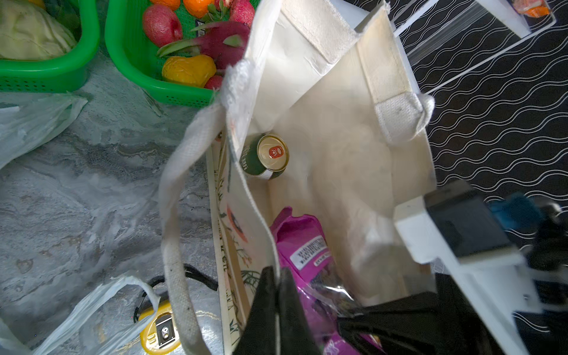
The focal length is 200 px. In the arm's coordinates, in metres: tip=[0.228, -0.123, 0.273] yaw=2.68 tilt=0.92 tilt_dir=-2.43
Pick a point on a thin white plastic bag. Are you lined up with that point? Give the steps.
Thin white plastic bag: at (56, 337)
Where the gripper would land if lowered vertically: (201, 256)
Error right in the image ≈ -0.145 m
Error up in the image ≈ -0.074 m
Image right, in the arm's axes = (cos(yaw), sin(yaw)) = (cos(2.68), sin(2.68)) = (-0.895, 0.445)
Image up, in the arm's axes = (-sin(yaw), cos(yaw)) = (-0.445, -0.895)
Move = error right · image right + error up · image up = -0.145 · (-0.895, 0.445) + (-0.074) · (-0.445, -0.895) = (0.163, 0.002) m
New position = tip + move = (0.228, -0.123) + (0.163, 0.002) = (0.391, -0.121) m
Length of the move = √(0.163² + 0.002²) = 0.163 m
Lined up (within 0.02 m)? 0.163 ≥ 0.02, so no
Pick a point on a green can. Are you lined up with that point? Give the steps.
Green can: at (265, 156)
Where the gripper would land if lowered vertically: (201, 256)
Error right in the image ≈ 0.056 m
Error up in the image ≈ 0.128 m
Image right, in the arm's axes = (cos(yaw), sin(yaw)) = (cos(2.68), sin(2.68)) = (-0.895, 0.445)
Image up, in the arm's axes = (-sin(yaw), cos(yaw)) = (-0.445, -0.895)
Move = error right · image right + error up · image up = 0.056 · (-0.895, 0.445) + 0.128 · (-0.445, -0.895) = (-0.107, -0.090) m
New position = tip + move = (0.228, -0.123) + (-0.107, -0.090) = (0.121, -0.213) m
Length of the move = √((-0.107)² + (-0.090)²) = 0.140 m
Lined up (within 0.02 m)? 0.140 ≥ 0.02, so no
